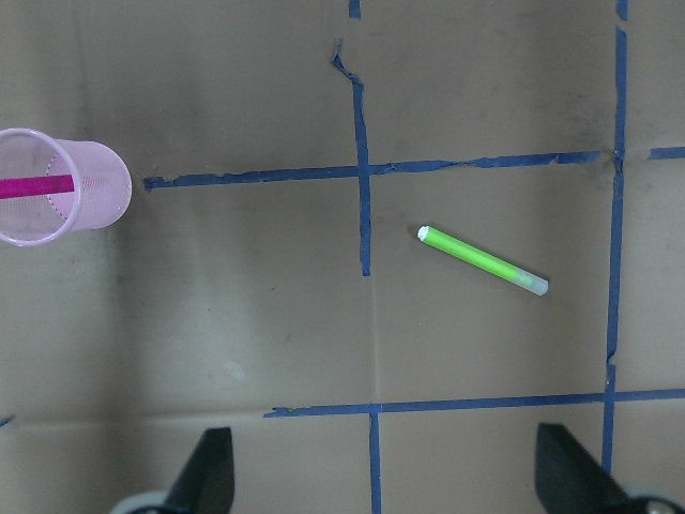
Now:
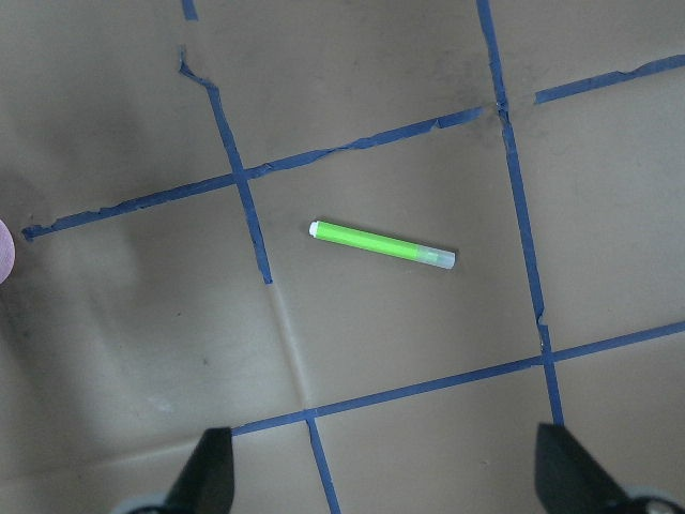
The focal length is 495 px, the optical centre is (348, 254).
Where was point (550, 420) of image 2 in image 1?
[599, 456]
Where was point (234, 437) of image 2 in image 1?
[298, 418]
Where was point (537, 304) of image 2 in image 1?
[611, 344]
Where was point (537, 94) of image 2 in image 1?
[652, 151]
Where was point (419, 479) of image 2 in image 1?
[463, 490]
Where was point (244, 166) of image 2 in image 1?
[370, 162]
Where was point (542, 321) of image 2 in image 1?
[611, 361]
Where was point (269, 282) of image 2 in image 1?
[366, 274]
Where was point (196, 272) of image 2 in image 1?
[300, 252]
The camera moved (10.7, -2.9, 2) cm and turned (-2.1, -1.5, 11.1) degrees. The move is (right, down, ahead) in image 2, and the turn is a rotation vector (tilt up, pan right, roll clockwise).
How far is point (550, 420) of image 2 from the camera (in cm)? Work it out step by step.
In image 1: (599, 456)
Lens distortion: small
Without the rotation = (599, 456) rotated by (2.1, 1.5, -11.1) degrees = (645, 385)
Disparity in x = 645 - 550 = 95 px
Pixels from centre = 645 - 348 = 297 px
Depth = (focal length · move right - pixels from centre · move ahead) / disparity = (495 · 10.7 - 297 · 2) / 95 = (5296.5 - 594) / 95 = 4702.5 / 95 = 49.5 cm
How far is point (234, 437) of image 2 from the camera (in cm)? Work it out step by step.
In image 1: (298, 418)
Lens distortion: small
Without the rotation = (298, 418) rotated by (2.1, 1.5, -11.1) degrees = (342, 403)
Disparity in x = 342 - 234 = 108 px
Pixels from centre = 342 - 348 = -6 px
Depth = (focal length · move right - pixels from centre · move ahead) / disparity = (495 · 10.7 - (-6) · 2) / 108 = (5296.5 - (-12)) / 108 = 5308.5 / 108 = 49.2 cm
